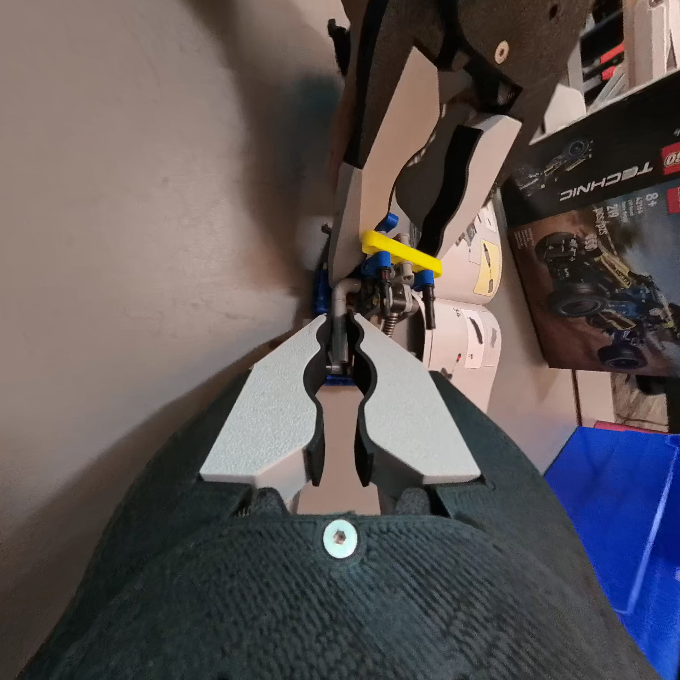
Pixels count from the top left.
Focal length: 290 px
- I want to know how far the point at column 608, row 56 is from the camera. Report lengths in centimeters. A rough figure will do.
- 109 cm
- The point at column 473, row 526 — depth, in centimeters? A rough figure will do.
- 5 cm
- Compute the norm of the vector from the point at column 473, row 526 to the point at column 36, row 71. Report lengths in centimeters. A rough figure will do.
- 21 cm
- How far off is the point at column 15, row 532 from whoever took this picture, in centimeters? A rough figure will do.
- 11 cm
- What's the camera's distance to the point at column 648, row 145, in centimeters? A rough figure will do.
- 21 cm
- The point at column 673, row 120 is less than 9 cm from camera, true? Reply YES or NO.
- NO
